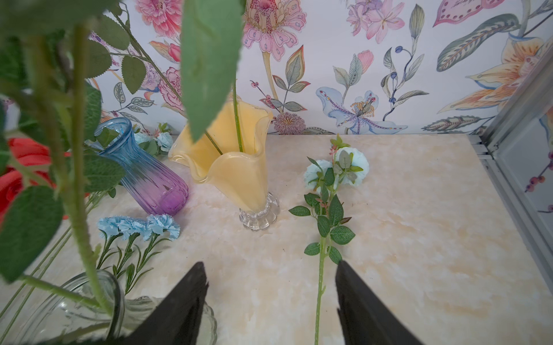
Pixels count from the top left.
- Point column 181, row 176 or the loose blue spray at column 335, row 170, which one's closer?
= loose blue spray at column 335, row 170
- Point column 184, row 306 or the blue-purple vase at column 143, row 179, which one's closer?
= point column 184, row 306
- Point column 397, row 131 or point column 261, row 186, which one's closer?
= point column 261, row 186
